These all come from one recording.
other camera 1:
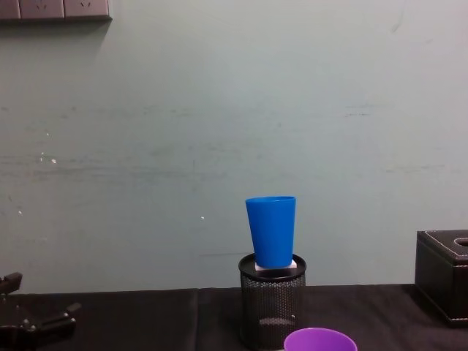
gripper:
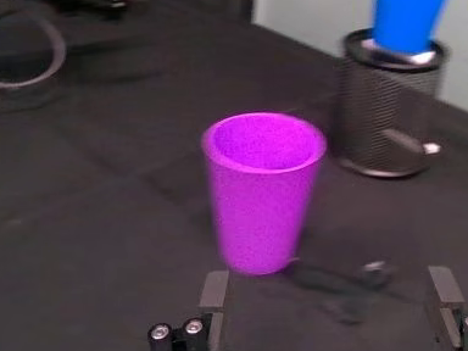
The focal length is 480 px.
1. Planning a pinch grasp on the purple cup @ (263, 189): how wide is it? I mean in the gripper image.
about 0.05 m
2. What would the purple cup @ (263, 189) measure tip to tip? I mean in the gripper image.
about 0.10 m
